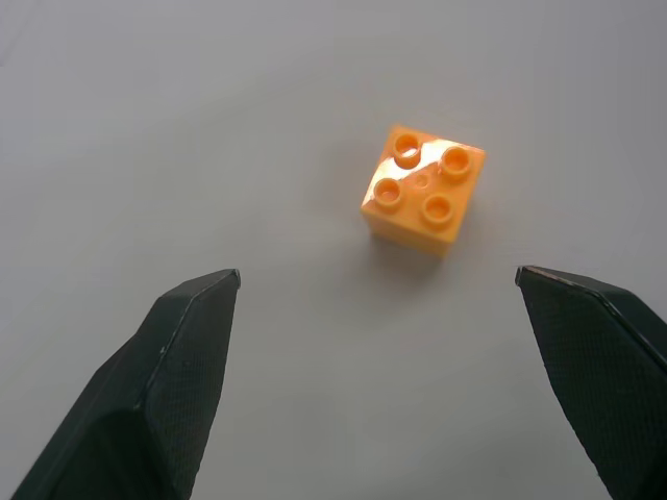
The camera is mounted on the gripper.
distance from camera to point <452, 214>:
12 centimetres
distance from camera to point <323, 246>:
15 centimetres
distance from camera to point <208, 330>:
8 centimetres
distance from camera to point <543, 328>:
9 centimetres
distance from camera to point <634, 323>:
7 centimetres
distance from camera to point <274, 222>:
16 centimetres
